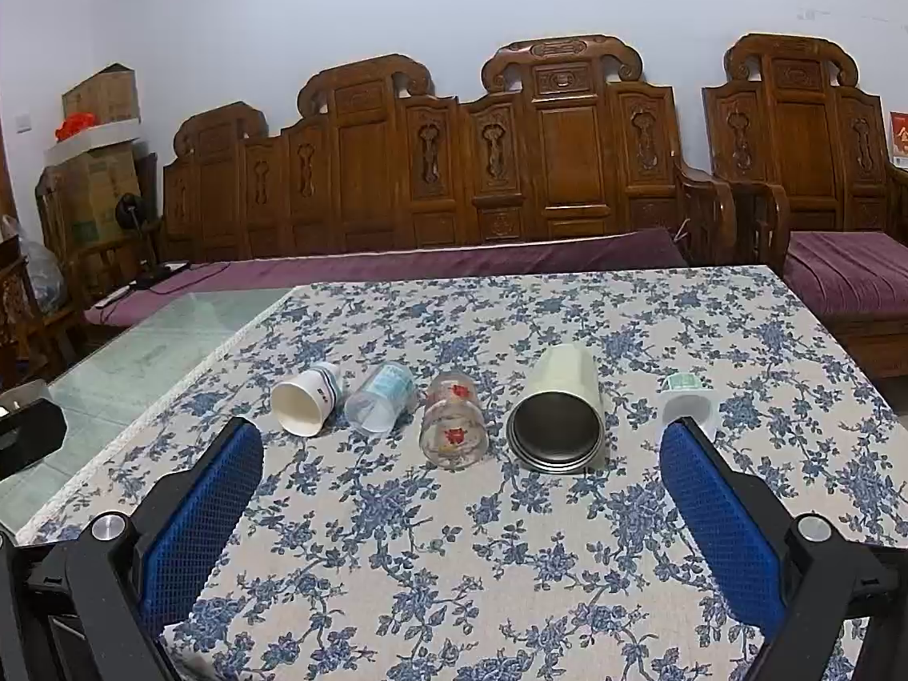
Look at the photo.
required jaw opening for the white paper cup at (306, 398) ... 64 mm.
